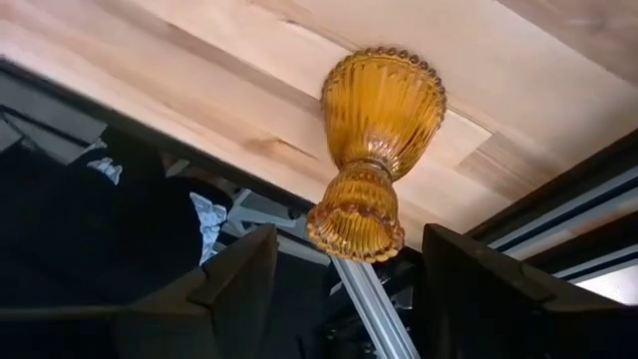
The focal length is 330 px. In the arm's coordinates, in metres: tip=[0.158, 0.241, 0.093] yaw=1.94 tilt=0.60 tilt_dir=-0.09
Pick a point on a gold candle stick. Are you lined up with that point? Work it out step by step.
Gold candle stick: pixel (384, 91)
Spot straight below the gripper: (395, 98)
Offset right in the image ≈ -0.006 m
Offset up in the image ≈ 0.000 m
Image right, in the arm's axes = (cos(yaw), sin(yaw)) = (cos(1.94), sin(1.94)) = (-0.361, 0.933)
Image up, in the arm's axes = (-sin(yaw), cos(yaw)) = (-0.933, -0.361)
Move = offset right × image right + offset up × image up = -0.006 × (-0.361, 0.933) + 0.000 × (-0.933, -0.361) = (0.002, -0.006) m
New position = tip + move = (0.158, 0.241) + (0.002, -0.006) = (0.160, 0.235) m
Length of the move = √(0.002² + (-0.006)²) = 0.006 m
Lined up (within 0.02 m)? 0.006 < 0.02, so yes
